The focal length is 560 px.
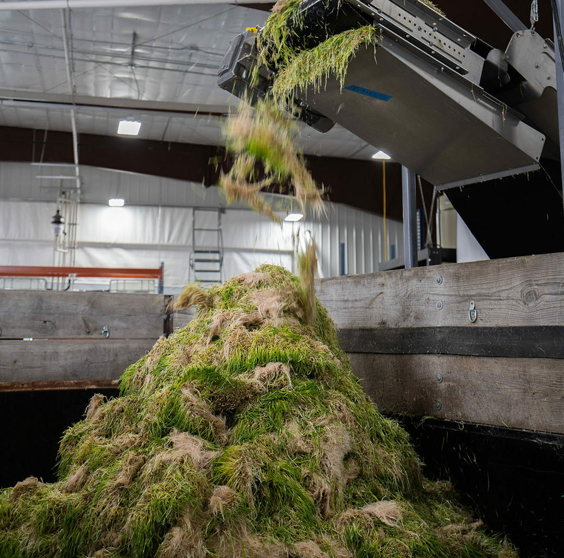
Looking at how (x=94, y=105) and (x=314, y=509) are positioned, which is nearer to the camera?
(x=314, y=509)

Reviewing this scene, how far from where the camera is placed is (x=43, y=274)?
11.7 metres

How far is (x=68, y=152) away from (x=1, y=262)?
3.27 metres

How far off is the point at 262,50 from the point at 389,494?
187cm

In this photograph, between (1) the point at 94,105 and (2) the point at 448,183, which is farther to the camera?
(1) the point at 94,105

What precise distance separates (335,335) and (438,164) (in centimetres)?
104

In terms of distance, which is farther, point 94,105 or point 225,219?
point 225,219

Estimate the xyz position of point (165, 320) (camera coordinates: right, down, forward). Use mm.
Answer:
(-673, 240, 3254)

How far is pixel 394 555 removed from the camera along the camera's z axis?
1568mm

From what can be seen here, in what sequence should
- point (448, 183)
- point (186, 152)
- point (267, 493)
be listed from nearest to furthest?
1. point (267, 493)
2. point (448, 183)
3. point (186, 152)

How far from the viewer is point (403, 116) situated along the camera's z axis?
251 cm

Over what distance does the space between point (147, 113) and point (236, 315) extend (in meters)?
10.2

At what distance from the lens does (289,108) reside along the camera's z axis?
102 inches

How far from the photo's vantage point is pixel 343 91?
7.84 ft

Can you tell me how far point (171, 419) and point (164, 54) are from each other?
10.1 meters

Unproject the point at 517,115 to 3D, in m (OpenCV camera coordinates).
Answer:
(1.05, -0.73, 2.51)

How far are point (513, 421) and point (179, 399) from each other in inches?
44.2

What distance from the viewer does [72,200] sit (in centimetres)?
1505

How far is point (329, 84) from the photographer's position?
2.36 metres

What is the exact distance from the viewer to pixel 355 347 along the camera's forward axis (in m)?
2.60

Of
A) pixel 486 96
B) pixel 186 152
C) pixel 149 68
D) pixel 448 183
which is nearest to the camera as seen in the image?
pixel 486 96

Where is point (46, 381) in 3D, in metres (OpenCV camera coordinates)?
(-1.22, 0.53, 2.93)

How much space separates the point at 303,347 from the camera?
209 cm
